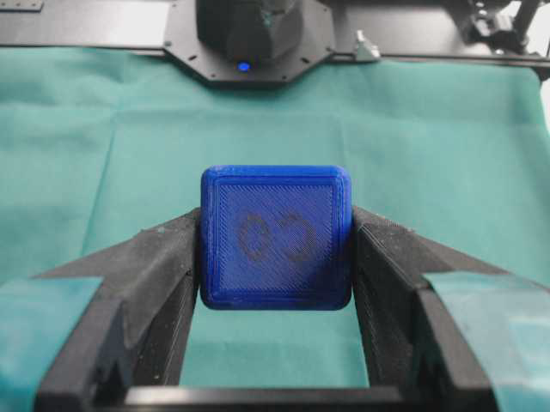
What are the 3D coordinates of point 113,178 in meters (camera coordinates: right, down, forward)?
(-0.145, -0.023, 0.522)

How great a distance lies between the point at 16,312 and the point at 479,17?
746mm

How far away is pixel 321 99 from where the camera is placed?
0.597 m

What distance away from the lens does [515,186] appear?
1.764ft

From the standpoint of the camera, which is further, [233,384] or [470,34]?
[470,34]

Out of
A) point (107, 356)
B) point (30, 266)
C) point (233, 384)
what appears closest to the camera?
point (107, 356)

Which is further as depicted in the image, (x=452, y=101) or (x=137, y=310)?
(x=452, y=101)

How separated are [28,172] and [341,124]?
1.038 feet

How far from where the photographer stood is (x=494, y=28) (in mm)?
691

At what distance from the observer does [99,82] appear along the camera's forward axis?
1.969 ft

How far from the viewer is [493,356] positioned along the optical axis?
0.088 metres

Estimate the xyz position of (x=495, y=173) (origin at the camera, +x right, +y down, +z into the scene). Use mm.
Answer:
(230, -29, 546)

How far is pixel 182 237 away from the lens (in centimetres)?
13.7

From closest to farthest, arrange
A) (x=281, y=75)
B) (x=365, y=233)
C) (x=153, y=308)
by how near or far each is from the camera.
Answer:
(x=153, y=308) < (x=365, y=233) < (x=281, y=75)

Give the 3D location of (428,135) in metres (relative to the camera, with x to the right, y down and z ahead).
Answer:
(0.171, -0.071, 0.574)

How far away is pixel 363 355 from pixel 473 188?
0.700 ft

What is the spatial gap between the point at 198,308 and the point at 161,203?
11.4cm

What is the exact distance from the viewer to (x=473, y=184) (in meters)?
0.536

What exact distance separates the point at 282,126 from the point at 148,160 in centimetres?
14.2

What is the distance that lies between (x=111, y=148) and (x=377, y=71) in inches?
12.08

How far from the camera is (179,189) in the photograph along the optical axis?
1.699ft

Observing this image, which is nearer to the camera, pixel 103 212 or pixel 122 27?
pixel 103 212

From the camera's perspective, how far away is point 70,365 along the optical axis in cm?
8.8
